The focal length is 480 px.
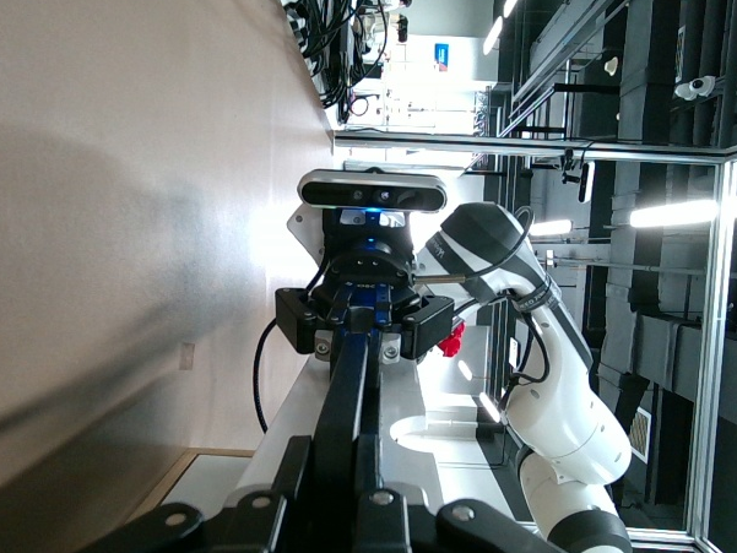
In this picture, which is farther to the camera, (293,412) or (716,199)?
(716,199)

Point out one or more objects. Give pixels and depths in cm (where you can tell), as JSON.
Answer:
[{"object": "handle", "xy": [346, 389], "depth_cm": 17.0}, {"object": "white panel", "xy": [458, 450]}]

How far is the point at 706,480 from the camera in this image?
141.5 centimetres

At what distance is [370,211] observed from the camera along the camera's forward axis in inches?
13.66

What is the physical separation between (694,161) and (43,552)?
5.645 feet

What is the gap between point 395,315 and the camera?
0.30 m

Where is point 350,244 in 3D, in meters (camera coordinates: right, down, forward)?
(-0.013, -0.023, 0.342)

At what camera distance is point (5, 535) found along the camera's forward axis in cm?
21.1

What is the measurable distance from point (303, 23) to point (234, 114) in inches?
15.49

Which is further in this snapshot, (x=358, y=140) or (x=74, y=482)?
(x=358, y=140)

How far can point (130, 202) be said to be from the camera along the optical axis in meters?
0.31

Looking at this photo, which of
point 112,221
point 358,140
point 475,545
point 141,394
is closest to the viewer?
point 475,545

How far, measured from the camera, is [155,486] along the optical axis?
1.164 feet

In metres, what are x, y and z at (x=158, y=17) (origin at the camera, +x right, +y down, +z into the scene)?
(-0.149, -0.184, 0.337)

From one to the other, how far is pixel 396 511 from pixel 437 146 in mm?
1389

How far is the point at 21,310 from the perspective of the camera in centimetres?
21.6

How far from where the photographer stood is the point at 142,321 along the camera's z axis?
1.080ft

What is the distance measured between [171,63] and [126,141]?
9.5cm
